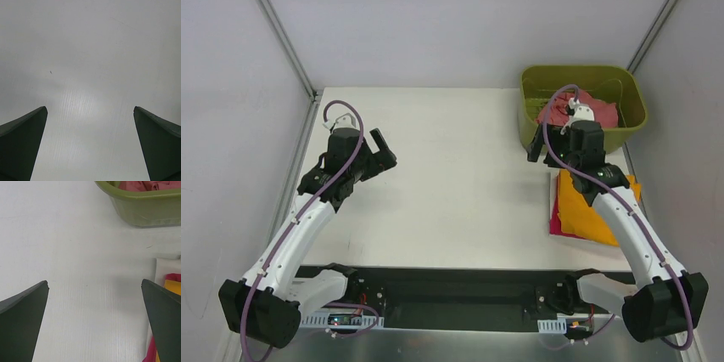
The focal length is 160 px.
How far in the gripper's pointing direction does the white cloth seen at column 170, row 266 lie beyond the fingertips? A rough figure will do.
10 cm
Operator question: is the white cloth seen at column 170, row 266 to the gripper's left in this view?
nope
